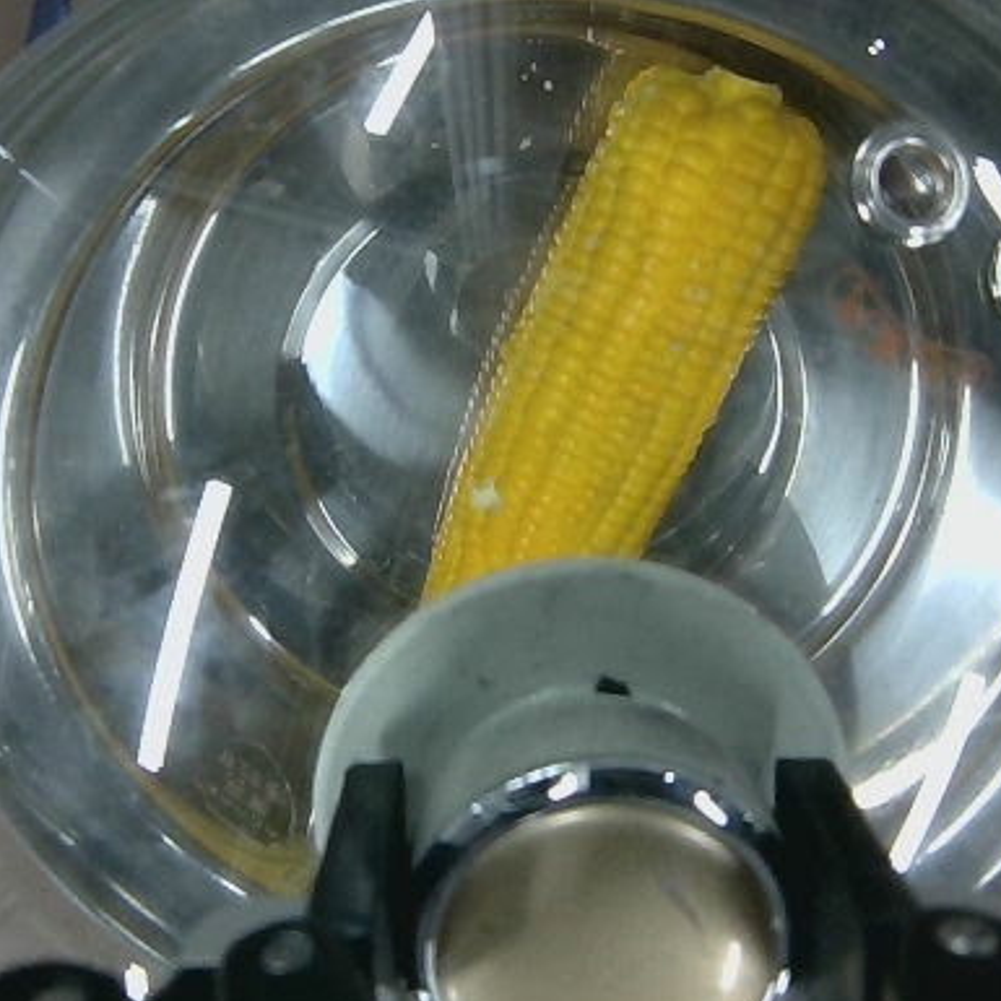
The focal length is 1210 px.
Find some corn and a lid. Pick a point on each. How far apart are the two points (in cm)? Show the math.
Corn: pixel (692, 209), depth ≈ 23.9 cm
Lid: pixel (139, 386), depth ≈ 25.0 cm
Difference across the image ≈ 11.8 cm
Depth difference = 25.0 − 23.9 = 1.1 cm
Distance = √(difference across the image² + depth difference²) = √(11.8² + 1.1²) = 11.9 cm
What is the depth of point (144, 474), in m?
0.258
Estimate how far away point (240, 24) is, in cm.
18.9
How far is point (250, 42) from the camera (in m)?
0.193
